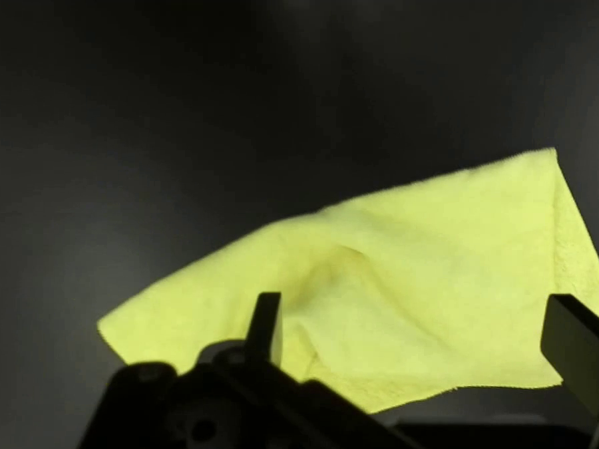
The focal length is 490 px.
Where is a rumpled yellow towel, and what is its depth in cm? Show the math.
Pixel: (413, 266)
Edge pixels: (332, 205), (386, 409)
Apparent size = sqrt((386 - 332)^2 + (409 - 205)^2) = 211 px
Actual size ≈ 16.0 cm
Distance = focal length * actual size / apparent size = 490 * 16.0 / 211 = 37.2 cm
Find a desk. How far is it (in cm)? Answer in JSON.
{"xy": [93, 165], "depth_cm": 38.4}
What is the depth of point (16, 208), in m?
0.40
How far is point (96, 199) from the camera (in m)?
0.39
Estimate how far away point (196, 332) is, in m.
0.38
